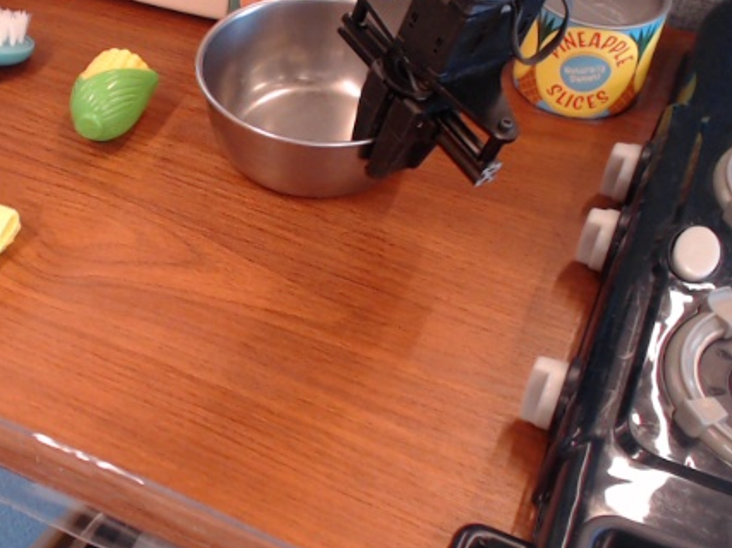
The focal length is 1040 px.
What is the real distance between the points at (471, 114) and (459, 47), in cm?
2.7
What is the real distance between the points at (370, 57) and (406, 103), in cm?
3.8
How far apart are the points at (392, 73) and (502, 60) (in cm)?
4.6
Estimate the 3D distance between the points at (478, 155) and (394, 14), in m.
0.072
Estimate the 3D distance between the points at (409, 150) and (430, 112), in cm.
2.2
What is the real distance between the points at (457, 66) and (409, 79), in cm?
2.8
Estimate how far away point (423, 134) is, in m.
0.444
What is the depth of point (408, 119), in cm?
44.1
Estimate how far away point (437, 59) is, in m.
0.420
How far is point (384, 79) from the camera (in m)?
0.447
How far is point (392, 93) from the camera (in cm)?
45.3
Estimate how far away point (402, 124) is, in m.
0.445
